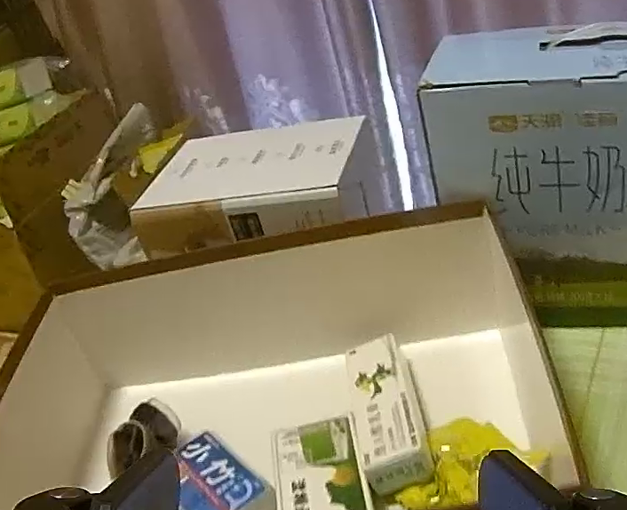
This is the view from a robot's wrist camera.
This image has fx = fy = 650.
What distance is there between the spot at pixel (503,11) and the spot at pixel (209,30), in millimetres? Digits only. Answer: 727
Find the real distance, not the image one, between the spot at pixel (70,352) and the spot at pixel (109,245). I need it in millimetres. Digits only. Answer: 682
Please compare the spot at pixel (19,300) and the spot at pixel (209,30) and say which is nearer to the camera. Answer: spot at pixel (19,300)
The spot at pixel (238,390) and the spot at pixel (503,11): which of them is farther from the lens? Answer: spot at pixel (503,11)
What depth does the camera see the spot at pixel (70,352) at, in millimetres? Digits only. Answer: 515
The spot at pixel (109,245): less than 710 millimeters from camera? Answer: no
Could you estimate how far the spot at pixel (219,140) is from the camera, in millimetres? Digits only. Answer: 620
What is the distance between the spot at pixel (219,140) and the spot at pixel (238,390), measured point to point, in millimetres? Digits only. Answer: 239
